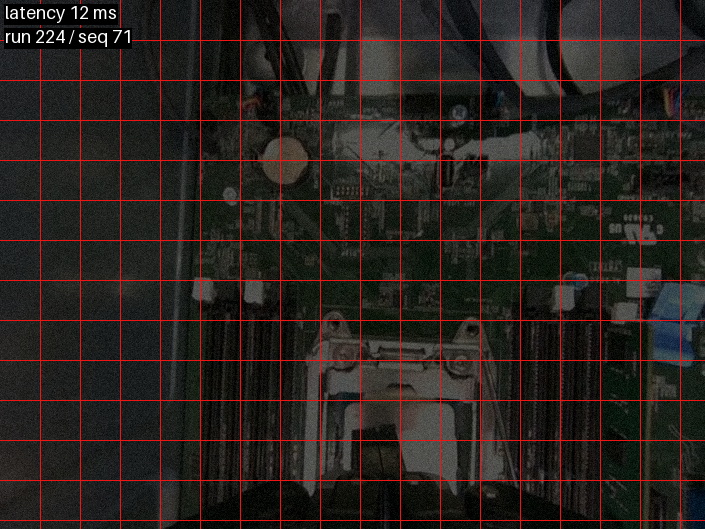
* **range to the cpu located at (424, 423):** 167 millimetres
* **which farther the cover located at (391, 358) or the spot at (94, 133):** the cover located at (391, 358)
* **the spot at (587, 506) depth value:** 166 millimetres
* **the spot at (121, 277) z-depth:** 144 millimetres
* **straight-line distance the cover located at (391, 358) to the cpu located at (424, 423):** 27 millimetres
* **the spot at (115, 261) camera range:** 141 millimetres
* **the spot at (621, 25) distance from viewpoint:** 188 millimetres
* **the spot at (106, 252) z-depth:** 136 millimetres
